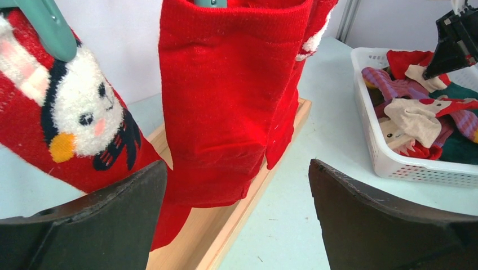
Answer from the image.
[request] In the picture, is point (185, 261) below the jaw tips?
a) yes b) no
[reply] a
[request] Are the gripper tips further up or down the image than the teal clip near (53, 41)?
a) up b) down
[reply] b
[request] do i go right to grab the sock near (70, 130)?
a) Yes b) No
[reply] b
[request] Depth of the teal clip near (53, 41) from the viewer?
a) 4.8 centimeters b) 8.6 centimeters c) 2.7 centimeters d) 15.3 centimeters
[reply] b
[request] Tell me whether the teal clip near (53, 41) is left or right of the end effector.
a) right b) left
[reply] b
